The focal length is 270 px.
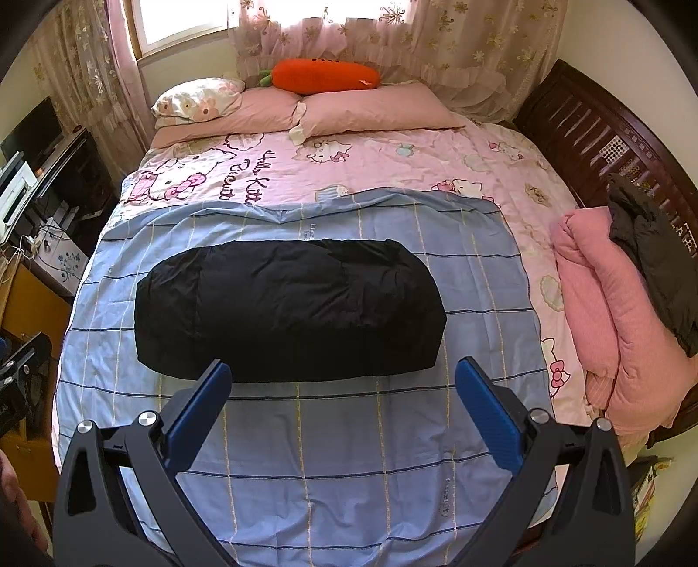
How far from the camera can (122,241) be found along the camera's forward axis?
2.008ft

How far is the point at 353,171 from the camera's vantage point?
787mm

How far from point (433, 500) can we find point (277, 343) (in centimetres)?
41.8

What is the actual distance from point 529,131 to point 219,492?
6.297ft

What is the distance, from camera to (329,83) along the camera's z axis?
927 millimetres

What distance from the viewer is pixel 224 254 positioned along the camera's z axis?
1.467 ft

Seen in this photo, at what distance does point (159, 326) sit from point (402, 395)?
0.476 m

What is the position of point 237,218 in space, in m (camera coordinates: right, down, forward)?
(-0.288, -0.176, 0.661)

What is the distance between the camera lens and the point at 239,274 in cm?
42.5

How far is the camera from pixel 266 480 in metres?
0.387

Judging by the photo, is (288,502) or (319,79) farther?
(319,79)

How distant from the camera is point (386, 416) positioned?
45.5 cm

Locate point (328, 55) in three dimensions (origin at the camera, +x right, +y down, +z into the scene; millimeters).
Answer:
(-78, -1062, 902)

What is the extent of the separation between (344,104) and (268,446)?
1088 mm

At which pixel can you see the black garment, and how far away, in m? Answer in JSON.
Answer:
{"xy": [287, 305], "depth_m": 0.409}

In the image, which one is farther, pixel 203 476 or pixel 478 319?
pixel 478 319

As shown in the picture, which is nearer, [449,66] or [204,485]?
[204,485]

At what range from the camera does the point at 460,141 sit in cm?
91.1
